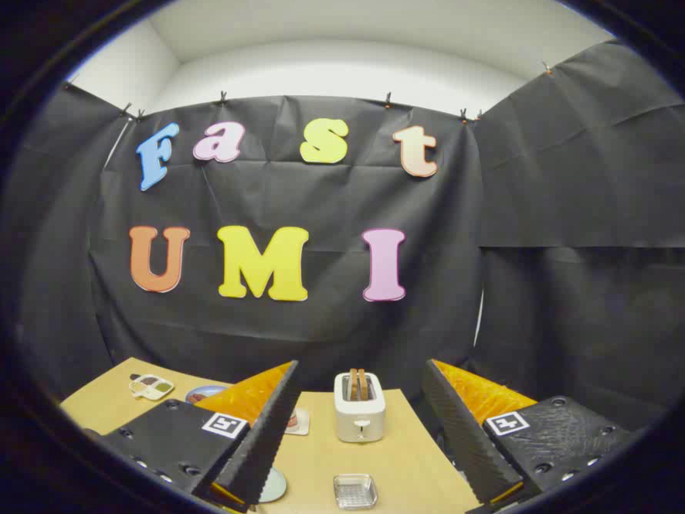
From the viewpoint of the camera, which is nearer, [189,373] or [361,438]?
[361,438]

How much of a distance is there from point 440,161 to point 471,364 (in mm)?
1007

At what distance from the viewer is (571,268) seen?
1.550 ft

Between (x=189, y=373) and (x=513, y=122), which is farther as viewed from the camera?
(x=189, y=373)

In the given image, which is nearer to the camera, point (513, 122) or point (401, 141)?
point (513, 122)

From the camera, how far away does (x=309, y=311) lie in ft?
3.005

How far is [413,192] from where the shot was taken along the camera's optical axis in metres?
0.942

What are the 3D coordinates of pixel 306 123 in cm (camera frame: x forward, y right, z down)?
(92.0, -17.0, -65.7)

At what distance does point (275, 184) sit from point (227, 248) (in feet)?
1.111

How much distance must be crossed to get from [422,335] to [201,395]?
0.892 meters

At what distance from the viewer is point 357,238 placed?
3.084 ft

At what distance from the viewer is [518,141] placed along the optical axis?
2.105 feet

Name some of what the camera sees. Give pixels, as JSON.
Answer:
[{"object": "wooden table", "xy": [405, 467]}, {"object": "pale round plate", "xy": [274, 485]}]

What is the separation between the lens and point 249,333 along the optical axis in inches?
35.03

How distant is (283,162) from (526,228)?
0.944m

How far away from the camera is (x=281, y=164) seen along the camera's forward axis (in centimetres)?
91.6

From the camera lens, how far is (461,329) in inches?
35.24

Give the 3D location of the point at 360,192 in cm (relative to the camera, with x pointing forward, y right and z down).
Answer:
(94.1, 6.6, -29.0)
